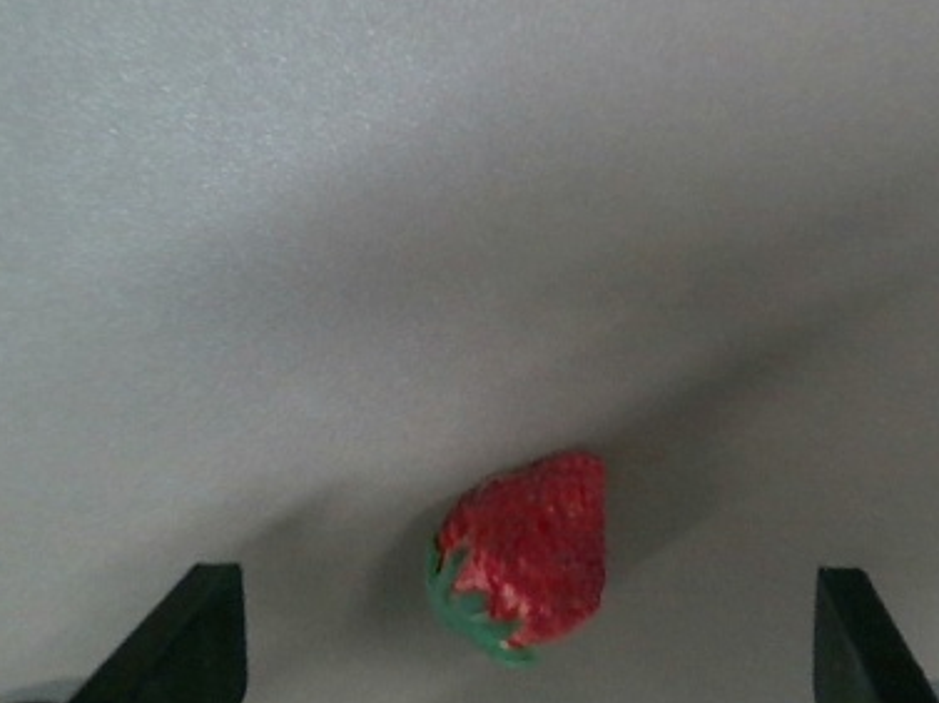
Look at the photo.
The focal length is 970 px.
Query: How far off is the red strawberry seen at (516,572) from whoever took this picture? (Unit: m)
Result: Approximately 0.169 metres.
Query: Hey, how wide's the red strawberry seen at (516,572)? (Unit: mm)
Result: Approximately 32 millimetres.
